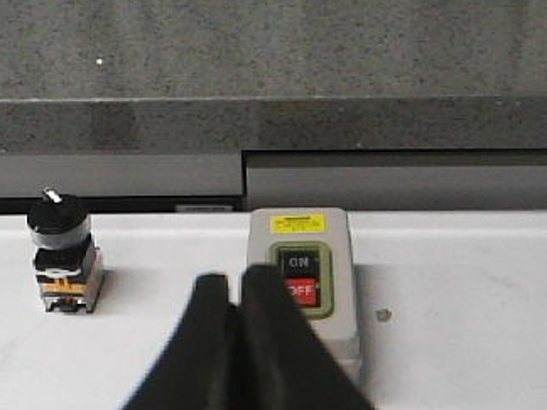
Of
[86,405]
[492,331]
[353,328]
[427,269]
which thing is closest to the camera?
[353,328]

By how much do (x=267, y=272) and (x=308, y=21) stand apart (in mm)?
485

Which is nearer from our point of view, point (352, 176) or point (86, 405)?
point (86, 405)

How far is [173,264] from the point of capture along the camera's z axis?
528 mm

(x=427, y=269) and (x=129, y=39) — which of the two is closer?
(x=427, y=269)

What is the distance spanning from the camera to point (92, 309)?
49.9cm

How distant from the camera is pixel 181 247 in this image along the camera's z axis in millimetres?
541

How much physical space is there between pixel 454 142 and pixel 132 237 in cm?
21.5

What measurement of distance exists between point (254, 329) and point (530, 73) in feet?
1.494

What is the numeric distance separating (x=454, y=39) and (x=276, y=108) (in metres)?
0.136

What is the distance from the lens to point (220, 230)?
551mm

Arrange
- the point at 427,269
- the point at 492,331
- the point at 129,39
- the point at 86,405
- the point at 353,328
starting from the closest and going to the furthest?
the point at 353,328, the point at 86,405, the point at 492,331, the point at 427,269, the point at 129,39

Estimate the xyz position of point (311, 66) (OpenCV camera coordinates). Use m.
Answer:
(0.025, -0.089, 0.529)

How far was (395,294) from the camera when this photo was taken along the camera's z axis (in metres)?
0.505

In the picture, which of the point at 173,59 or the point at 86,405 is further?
the point at 173,59

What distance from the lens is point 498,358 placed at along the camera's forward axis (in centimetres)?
46.7

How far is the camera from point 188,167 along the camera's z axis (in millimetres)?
552

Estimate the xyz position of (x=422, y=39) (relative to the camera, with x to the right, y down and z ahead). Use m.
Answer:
(0.099, -0.110, 0.550)

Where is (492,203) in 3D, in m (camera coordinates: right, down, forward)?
(0.144, -0.002, 0.562)

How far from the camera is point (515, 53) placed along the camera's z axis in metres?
0.531

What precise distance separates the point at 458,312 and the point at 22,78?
0.304 m

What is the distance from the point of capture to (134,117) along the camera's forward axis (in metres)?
0.510

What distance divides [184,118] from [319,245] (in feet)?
0.392
